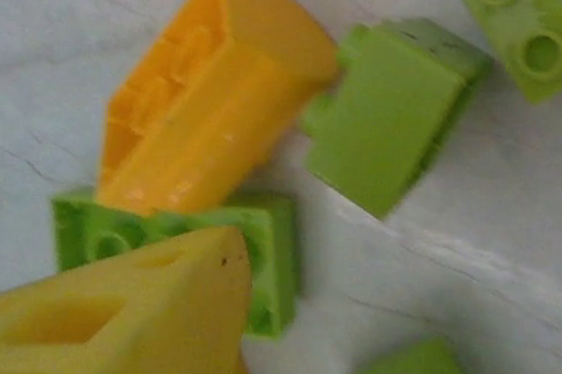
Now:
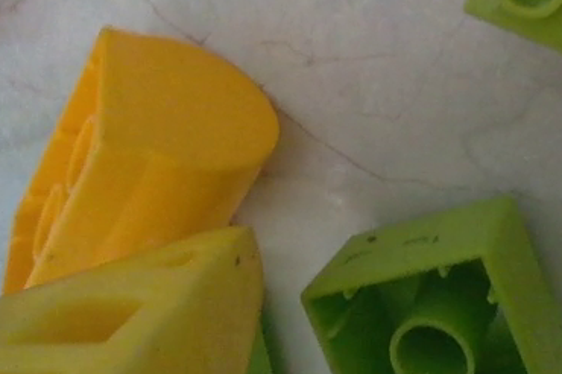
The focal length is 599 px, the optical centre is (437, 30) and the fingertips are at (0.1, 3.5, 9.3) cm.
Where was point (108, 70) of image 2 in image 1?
out of view
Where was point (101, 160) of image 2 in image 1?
[228, 52]
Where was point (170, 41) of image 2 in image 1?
out of view
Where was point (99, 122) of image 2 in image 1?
[226, 26]
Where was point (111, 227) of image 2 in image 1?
[218, 108]
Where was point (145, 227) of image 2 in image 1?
[240, 115]
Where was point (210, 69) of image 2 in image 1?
[293, 8]
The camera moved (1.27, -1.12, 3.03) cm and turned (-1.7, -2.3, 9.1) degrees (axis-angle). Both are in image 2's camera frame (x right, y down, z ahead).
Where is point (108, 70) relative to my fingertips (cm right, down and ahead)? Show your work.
In image 1: out of view, so can't triangulate
Depth ≈ 9.4 cm
Right of the camera = (x − centre x) × depth / focal length = (108 − 437) × 9.4 / 599 = -5.2 cm
Down from the camera = (y − centre y) × depth / focal length = (70 − 30) × 9.4 / 599 = 0.6 cm
Offset = (right, down, depth) − fingertips = (-5.2, 0.6, 9.4) − (0.1, 3.5, 9.3) = (-5.3, -2.9, 0.1) cm
Between the fingers? no
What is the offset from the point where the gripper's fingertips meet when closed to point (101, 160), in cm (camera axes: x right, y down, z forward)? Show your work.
In image 1: (228, 52)
Lens distortion: small
Corrected for the turn = (228, 52) rotated by (1.7, 2.3, -9.1) degrees = (259, 65)
Shift in x = 259 − 101 = 158 px
Pixels from centre = 259 − 437 = -178 px
Depth = (focal length × move right − pixels from centre × move ahead) / shift = (599 × 1.27 − (-178) × 3.03) / 158 = (760.73 − (-539.34)) / 158 = 1300.07 / 158 = 8.2 cm
Right of the camera = (x − centre x) × depth / focal length = (101 − 437) × 8.2 / 599 = -4.6 cm
Down from the camera = (y − centre y) × depth / focal length = (160 − 30) × 8.2 / 599 = 1.8 cm
Offset = (right, down, depth) − fingertips = (-4.6, 1.8, 8.2) − (0.1, 3.5, 9.3) = (-4.7, -1.7, -1.1) cm
Between the fingers? no
